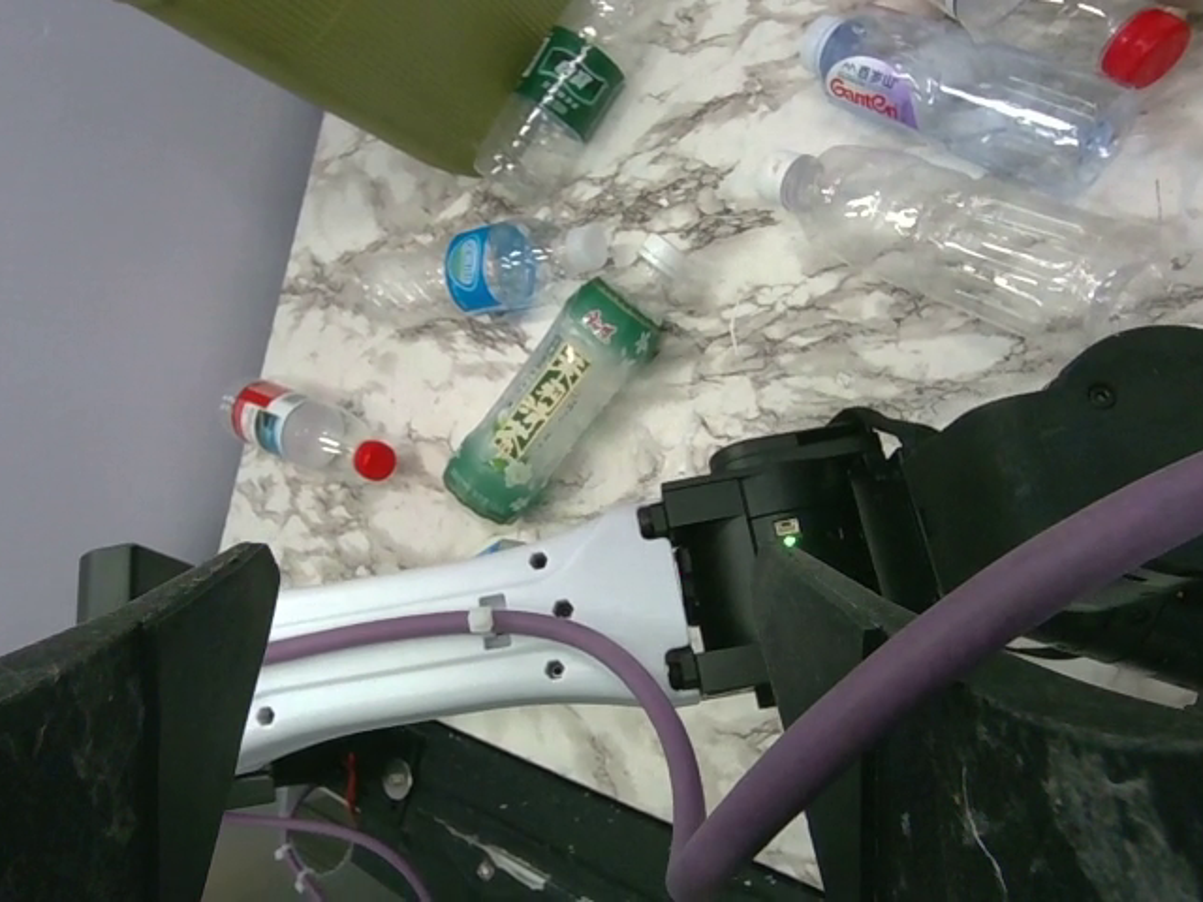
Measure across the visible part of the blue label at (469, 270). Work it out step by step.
True size ~ 5.9 cm
Edge pixels: (465, 232), (475, 312)
Apparent size = sqrt((475 - 465)**2 + (312 - 232)**2) = 81 px
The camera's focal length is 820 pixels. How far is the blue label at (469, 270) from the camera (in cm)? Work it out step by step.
Depth = focal length * true size / apparent size = 820 * 5.9 / 81 = 59.7 cm
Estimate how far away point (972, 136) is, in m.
0.424
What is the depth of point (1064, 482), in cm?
17.4
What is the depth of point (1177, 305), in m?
0.379
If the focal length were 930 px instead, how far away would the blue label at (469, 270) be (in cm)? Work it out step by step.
Depth = focal length * true size / apparent size = 930 * 5.9 / 81 = 67.7 cm
